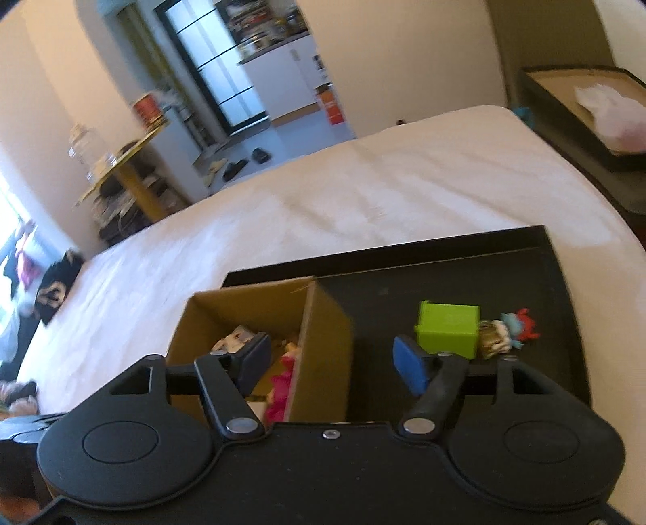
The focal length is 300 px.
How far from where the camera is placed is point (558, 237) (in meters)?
0.286

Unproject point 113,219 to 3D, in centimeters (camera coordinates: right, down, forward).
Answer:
(-127.8, -26.9, 138.7)

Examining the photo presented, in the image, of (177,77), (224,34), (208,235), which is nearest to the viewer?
(208,235)

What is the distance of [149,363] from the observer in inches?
3.02

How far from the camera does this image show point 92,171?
749 mm

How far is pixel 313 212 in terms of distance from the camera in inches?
20.57

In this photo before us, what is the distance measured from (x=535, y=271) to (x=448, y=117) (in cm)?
45.9

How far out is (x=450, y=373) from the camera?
0.079m

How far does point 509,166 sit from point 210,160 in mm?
2974

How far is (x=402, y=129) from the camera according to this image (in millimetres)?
617

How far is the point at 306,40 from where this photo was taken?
81.28 inches

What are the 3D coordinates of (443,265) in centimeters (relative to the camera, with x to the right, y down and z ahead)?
(12.7, 0.0, 32.7)

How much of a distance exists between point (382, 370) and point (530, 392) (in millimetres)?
219

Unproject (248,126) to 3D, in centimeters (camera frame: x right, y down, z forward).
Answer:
(-98.1, -162.6, 312.1)

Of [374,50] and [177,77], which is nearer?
[374,50]

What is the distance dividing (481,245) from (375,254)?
0.124 meters

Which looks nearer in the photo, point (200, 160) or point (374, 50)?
point (374, 50)

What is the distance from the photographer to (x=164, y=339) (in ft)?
1.430

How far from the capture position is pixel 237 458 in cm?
4.6

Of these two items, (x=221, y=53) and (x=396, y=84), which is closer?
(x=396, y=84)

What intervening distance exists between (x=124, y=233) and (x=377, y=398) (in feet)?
5.448

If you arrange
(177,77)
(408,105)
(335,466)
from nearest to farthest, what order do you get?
(335,466), (408,105), (177,77)

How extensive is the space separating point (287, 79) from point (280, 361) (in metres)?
2.753
